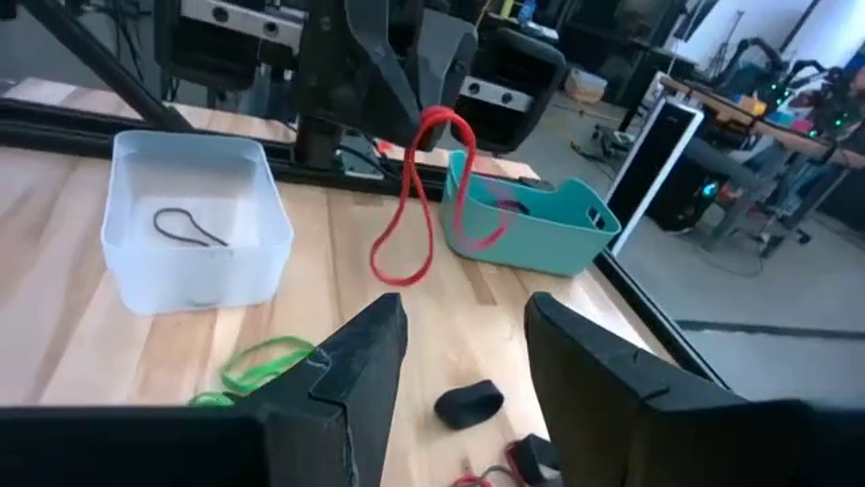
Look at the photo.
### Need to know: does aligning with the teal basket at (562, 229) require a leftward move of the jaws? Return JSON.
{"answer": false}

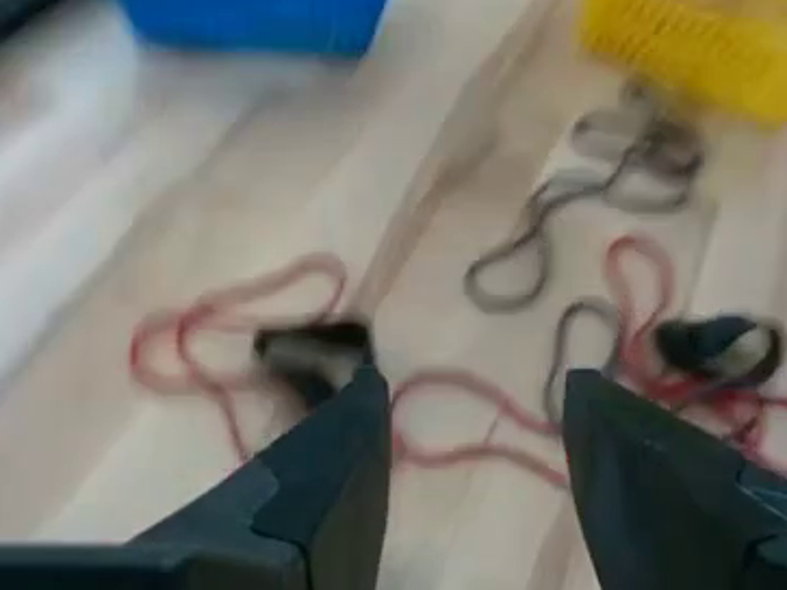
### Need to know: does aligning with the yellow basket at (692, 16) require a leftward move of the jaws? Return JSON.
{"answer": false}

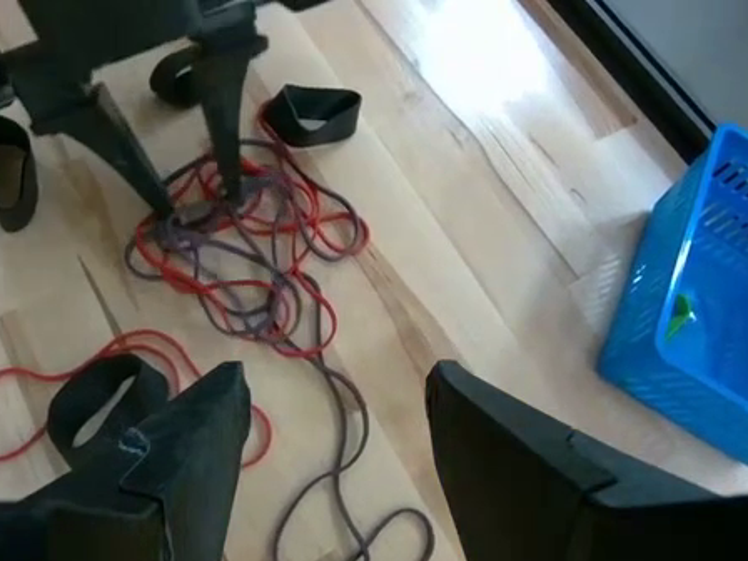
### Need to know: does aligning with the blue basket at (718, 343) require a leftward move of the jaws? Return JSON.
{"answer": false}

